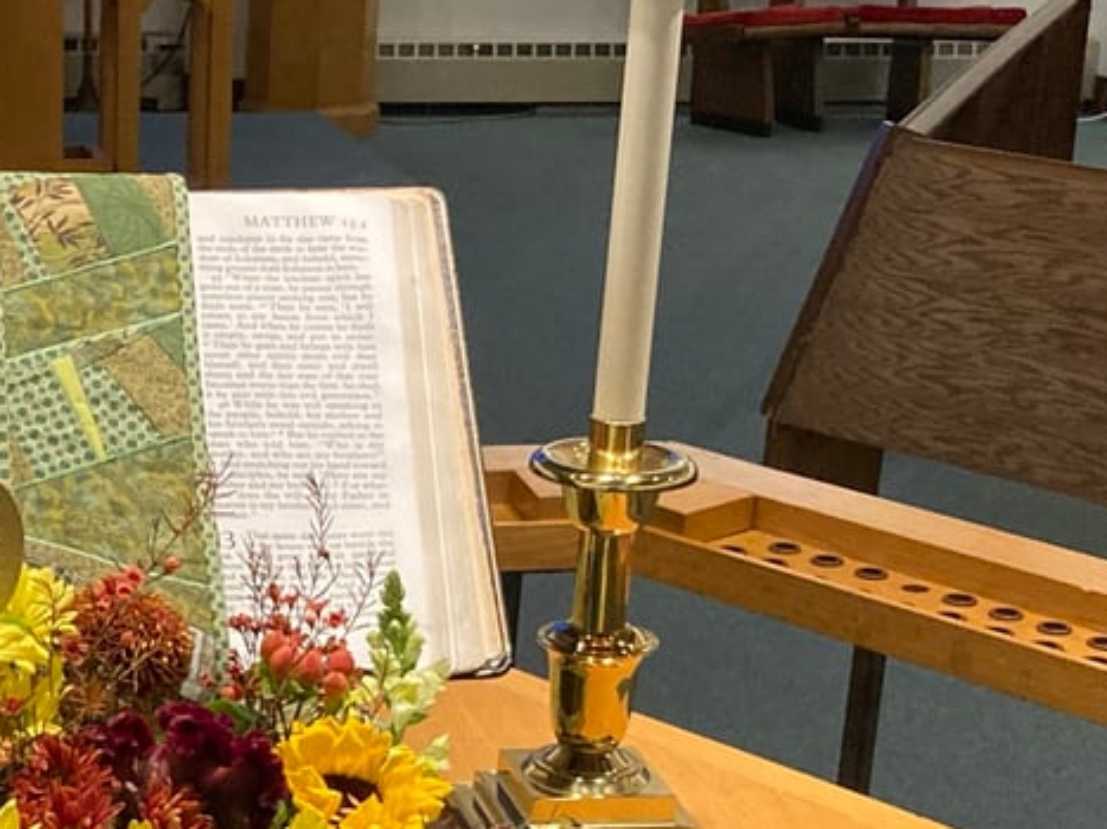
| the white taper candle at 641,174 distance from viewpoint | 1.7 meters. |
